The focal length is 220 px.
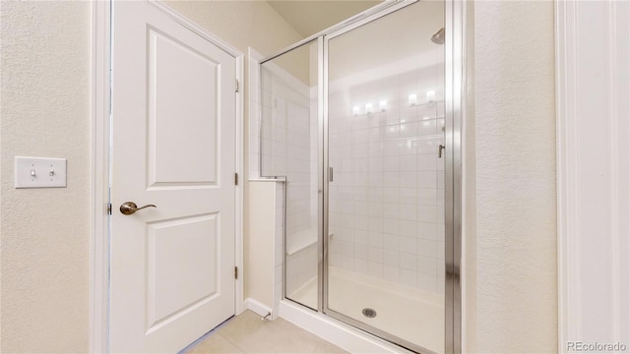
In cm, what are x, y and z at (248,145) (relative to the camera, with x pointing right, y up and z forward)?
(-50, 24, 162)

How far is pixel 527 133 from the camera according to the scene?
0.44 metres

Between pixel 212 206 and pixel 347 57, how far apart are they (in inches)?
55.8

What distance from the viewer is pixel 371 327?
50.1 inches

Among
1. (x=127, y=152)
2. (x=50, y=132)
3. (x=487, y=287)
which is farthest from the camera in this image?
(x=127, y=152)

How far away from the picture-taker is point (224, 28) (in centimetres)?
146

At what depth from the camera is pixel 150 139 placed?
1105mm

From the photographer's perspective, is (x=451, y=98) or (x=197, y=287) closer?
(x=451, y=98)

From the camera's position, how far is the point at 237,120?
5.02ft

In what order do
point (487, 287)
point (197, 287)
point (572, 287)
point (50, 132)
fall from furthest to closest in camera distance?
point (197, 287)
point (50, 132)
point (487, 287)
point (572, 287)

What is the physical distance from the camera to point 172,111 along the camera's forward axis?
1183 mm

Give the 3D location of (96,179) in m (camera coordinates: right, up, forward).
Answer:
(-0.95, -0.01, 0.94)

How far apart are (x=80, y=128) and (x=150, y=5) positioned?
0.71 metres

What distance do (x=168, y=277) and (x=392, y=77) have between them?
1981 millimetres

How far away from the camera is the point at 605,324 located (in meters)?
0.35

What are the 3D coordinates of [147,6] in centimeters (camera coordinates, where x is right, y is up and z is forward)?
(-84, 85, 108)

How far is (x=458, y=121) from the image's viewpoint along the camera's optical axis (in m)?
1.04

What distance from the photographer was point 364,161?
1.74m

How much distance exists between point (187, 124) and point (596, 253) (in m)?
1.55

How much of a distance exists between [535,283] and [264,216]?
1376mm

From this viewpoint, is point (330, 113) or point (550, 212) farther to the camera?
point (330, 113)

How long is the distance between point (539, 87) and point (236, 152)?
1.49 meters

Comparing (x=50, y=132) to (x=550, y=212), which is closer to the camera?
(x=550, y=212)
